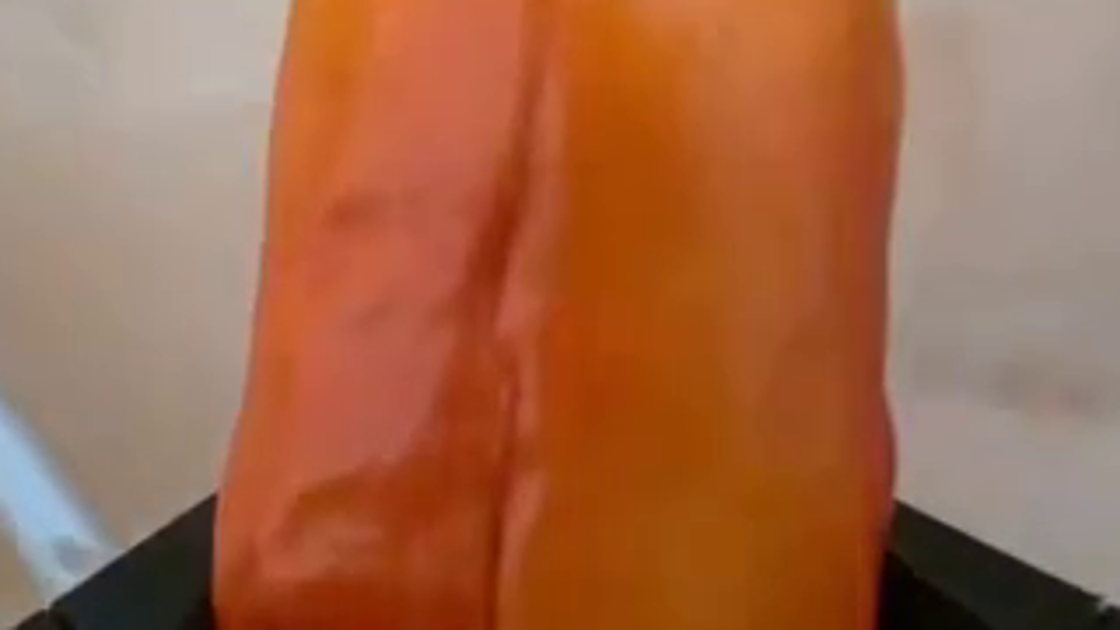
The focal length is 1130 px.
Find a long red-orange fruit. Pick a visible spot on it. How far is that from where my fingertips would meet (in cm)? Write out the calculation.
Where the fingertips would meet: pixel (524, 509), depth: about 10.9 cm
Long red-orange fruit: pixel (565, 313), depth: about 7.1 cm
Forward = object depth - fingertip depth = 7.1 - 10.9 = -3.8 cm
Right of the fingertips: about -0.1 cm
Down from the fingertips: about -1.9 cm
Distance = sqrt(forward^2 + right^2 + down^2) = sqrt((-3.8)^2 + (-0.1)^2 + (-1.9)^2) = 4.2 cm
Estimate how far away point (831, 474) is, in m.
0.074
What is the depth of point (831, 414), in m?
0.074
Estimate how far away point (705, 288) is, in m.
0.072
